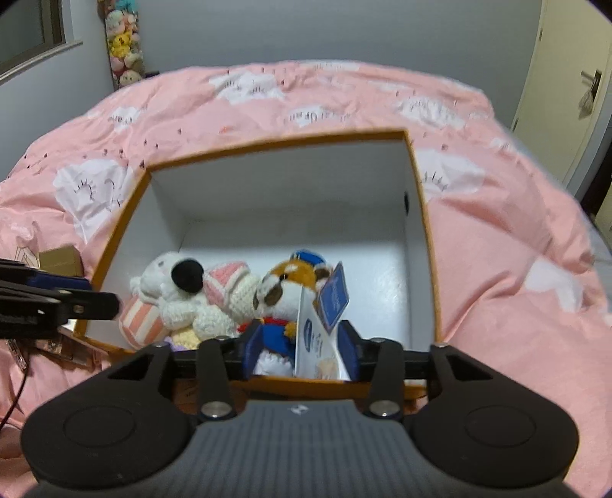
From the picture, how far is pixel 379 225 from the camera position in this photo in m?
0.317

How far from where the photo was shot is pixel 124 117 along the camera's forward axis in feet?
2.067

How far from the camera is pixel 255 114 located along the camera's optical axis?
63.8cm

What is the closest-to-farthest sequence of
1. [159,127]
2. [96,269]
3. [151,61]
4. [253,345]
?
[253,345]
[96,269]
[159,127]
[151,61]

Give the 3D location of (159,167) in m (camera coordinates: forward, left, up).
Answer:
(0.298, 0.167, 0.107)

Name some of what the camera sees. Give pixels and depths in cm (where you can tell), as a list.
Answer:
- white dog plush (172, 279): 25.6 cm
- red panda sailor plush (282, 287): 23.2 cm
- white packet (312, 345)
- small brown carton (61, 261): 28.6 cm
- pink crochet toy (229, 282): 25.1 cm
- door (573, 76)

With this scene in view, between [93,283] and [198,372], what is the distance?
0.753 ft

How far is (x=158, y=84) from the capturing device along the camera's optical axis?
2.307ft

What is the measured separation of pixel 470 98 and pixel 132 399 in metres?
1.262

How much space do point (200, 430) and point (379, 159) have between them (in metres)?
0.269

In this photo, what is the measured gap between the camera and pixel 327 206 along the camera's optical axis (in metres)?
0.333

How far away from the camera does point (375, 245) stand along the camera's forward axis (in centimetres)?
30.5

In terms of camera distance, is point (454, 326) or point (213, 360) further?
point (454, 326)

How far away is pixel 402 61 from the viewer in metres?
1.608

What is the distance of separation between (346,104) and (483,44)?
1822mm

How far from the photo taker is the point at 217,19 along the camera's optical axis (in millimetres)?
1422

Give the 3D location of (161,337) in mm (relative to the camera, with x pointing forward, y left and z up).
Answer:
(249, 135, -77)

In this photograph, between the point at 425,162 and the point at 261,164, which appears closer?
the point at 261,164
